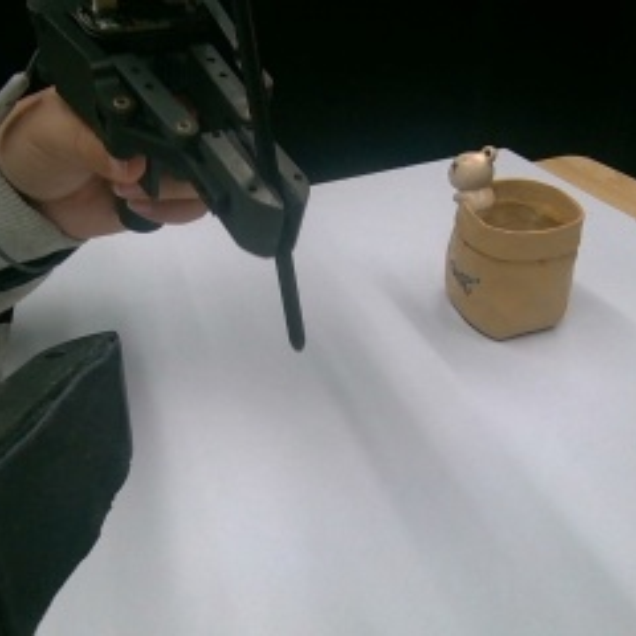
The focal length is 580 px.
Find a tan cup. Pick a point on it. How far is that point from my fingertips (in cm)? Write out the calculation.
Where the fingertips would meet: pixel (378, 351), depth ≈ 11.2 cm
Tan cup: pixel (515, 242), depth ≈ 31.9 cm
Forward = object depth - fingertip depth = 31.9 - 11.2 = 20.7 cm
Right of the fingertips ≈ 9.2 cm
Down from the fingertips ≈ -4.8 cm
Distance = sqrt(forward^2 + right^2 + down^2) = sqrt(20.7^2 + 9.2^2 + (-4.8)^2) = 23.2 cm
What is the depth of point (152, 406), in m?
0.327
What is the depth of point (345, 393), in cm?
32.9
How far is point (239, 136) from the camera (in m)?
0.202
